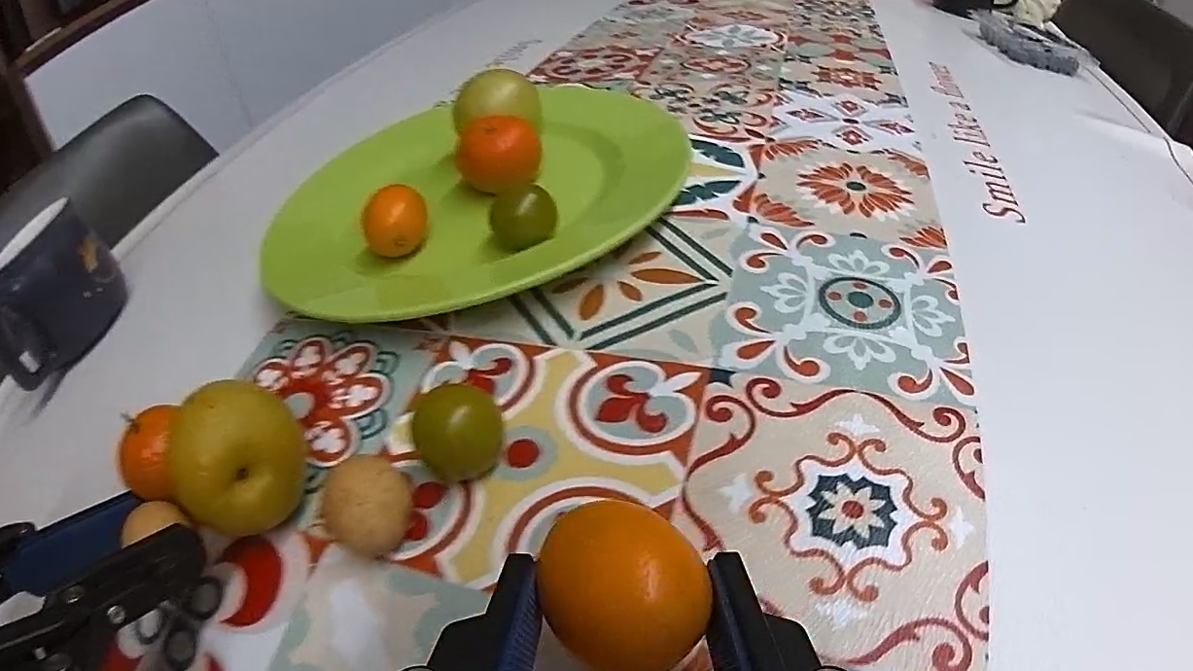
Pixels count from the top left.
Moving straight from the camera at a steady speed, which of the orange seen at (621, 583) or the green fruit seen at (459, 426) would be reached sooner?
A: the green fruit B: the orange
B
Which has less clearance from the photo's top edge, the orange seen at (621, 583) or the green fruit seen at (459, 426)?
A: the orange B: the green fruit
B
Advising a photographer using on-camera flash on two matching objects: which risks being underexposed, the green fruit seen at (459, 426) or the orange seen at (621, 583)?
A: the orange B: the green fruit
B
